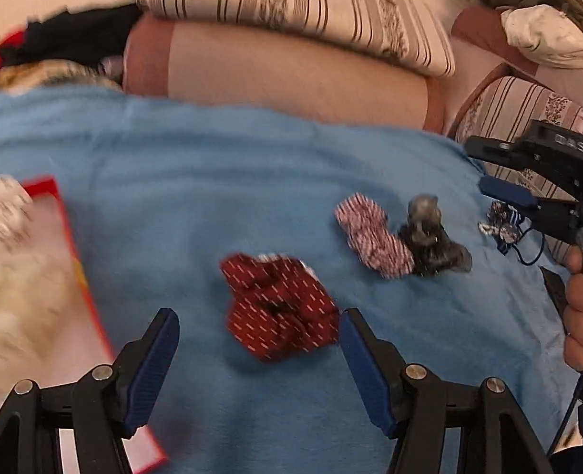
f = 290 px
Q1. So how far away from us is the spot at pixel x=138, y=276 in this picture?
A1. 20.0 centimetres

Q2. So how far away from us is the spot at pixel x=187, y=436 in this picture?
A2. 12.9 centimetres

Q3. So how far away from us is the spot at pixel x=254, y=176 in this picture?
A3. 33.0 centimetres

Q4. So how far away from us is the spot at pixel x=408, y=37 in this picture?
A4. 51.7 centimetres

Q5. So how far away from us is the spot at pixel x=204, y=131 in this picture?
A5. 37.2 centimetres

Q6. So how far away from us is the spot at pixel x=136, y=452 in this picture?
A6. 10.8 centimetres

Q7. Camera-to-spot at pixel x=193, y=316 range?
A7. 19.1 centimetres

